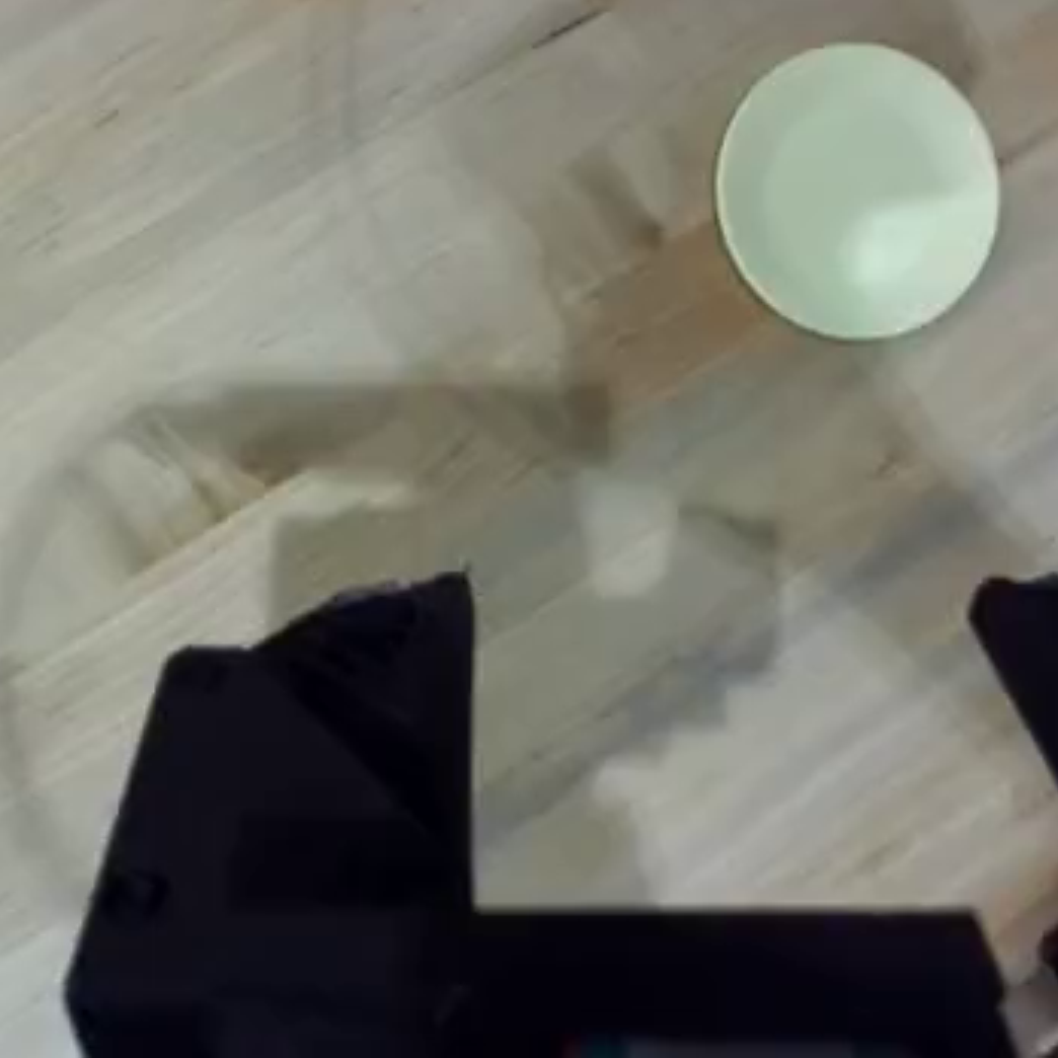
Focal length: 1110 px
How wide should I open the fingers to get around the cream plate near (x=858, y=190)?
1) 55 mm
2) 79 mm
3) 166 mm
4) 115 mm
4
